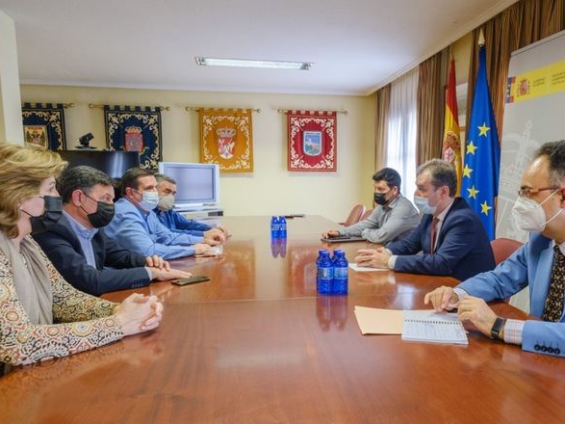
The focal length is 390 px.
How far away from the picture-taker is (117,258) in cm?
212

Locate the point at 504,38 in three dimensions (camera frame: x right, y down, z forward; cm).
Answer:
(184, -144, 314)

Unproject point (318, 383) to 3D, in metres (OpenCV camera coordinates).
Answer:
(0.08, 0.39, 0.88)

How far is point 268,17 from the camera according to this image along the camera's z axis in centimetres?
332

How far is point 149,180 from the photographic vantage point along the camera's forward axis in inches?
102

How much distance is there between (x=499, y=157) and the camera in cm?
326

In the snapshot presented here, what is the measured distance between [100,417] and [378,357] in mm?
637

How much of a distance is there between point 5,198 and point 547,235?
1.68 metres

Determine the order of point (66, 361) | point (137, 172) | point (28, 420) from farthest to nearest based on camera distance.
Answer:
point (137, 172), point (66, 361), point (28, 420)

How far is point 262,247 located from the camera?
8.63ft

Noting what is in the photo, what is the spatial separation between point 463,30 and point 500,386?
3.62 meters

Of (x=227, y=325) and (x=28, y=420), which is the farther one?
(x=227, y=325)

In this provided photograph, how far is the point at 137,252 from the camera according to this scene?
2155mm

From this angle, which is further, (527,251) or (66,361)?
(527,251)

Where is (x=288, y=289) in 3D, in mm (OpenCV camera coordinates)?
(26, 322, 1630)

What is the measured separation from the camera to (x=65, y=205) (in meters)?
1.82

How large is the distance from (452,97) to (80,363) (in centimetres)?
388

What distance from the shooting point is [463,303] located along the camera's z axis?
1.14 metres

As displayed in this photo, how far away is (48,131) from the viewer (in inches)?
231

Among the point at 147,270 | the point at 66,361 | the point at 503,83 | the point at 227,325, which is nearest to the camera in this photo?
the point at 66,361

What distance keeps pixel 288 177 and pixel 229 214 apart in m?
1.12

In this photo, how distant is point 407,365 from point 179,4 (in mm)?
3122
